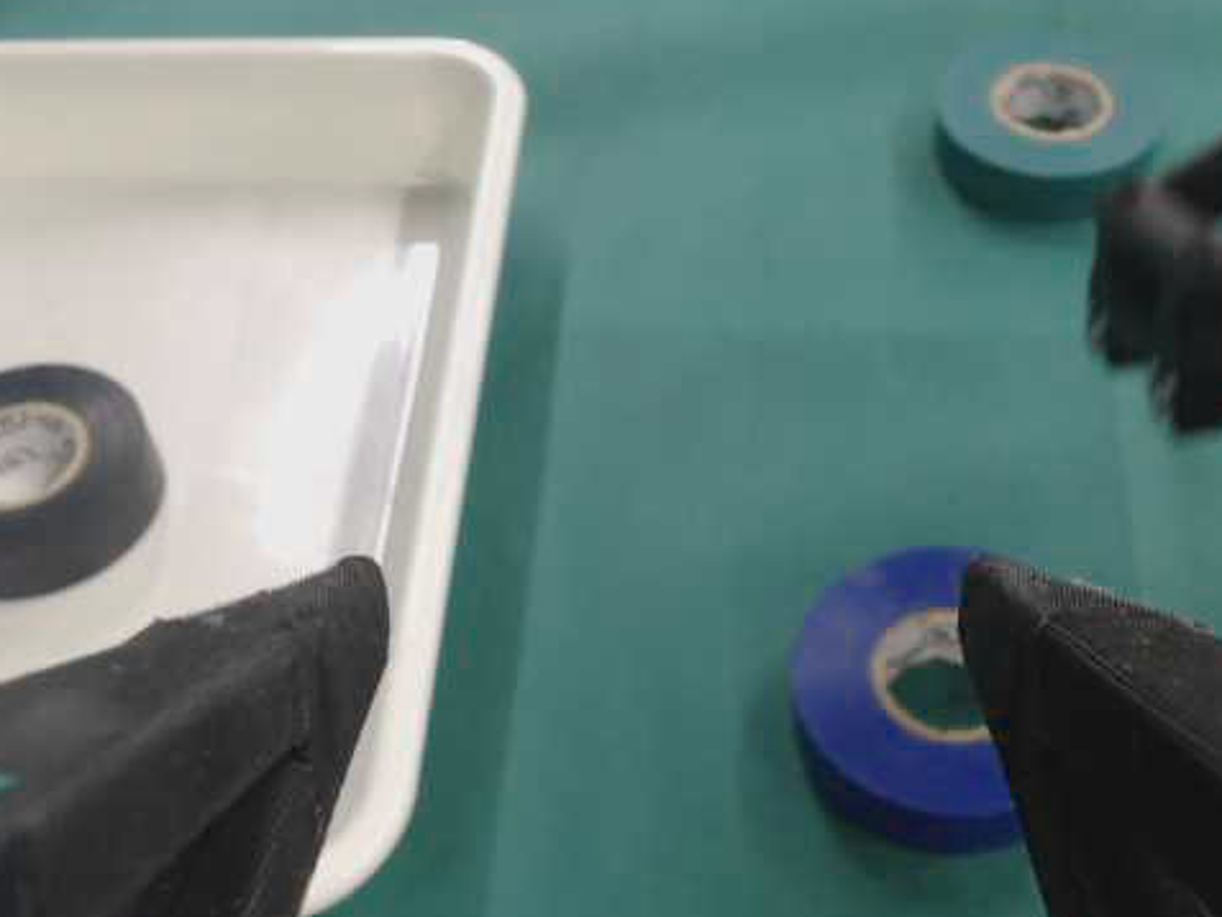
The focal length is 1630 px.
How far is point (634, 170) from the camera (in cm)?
52.9
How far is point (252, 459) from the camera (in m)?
0.458
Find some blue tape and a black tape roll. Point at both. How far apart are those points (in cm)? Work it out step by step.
Blue tape: pixel (1036, 175), depth ≈ 49.6 cm
Black tape roll: pixel (29, 480), depth ≈ 43.6 cm
Offset in the image plane ≈ 29.9 cm
Depth offset = 49.6 - 43.6 = 6.0 cm
Distance = sqrt(offset in the image plane^2 + depth offset^2) = sqrt(29.9^2 + 6.0^2) = 30.5 cm
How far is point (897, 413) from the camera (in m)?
0.462
